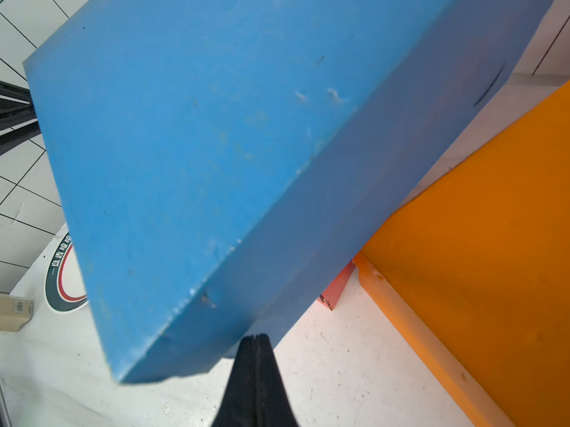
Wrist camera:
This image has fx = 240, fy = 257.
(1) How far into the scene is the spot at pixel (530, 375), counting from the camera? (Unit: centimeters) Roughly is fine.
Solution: around 13cm
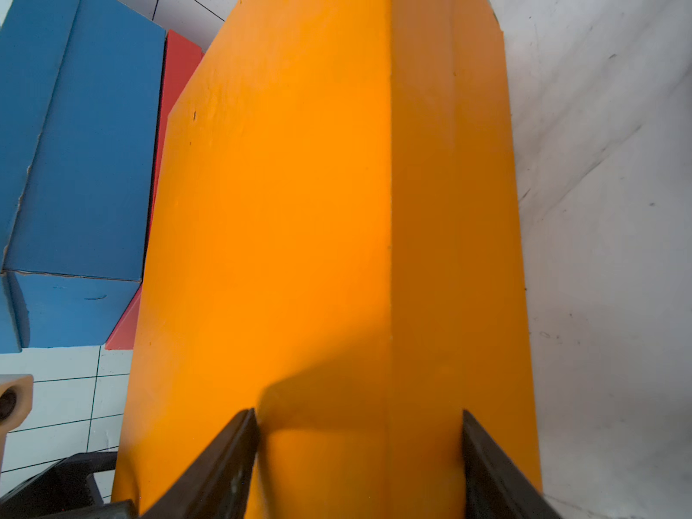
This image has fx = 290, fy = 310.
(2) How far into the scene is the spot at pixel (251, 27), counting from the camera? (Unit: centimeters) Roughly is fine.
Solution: around 15cm
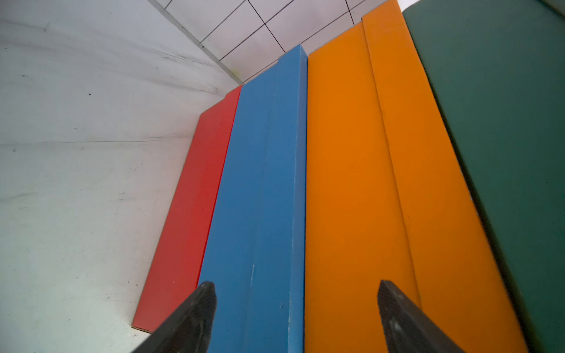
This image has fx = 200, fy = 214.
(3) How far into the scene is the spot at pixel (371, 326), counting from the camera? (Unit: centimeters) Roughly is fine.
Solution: around 12cm
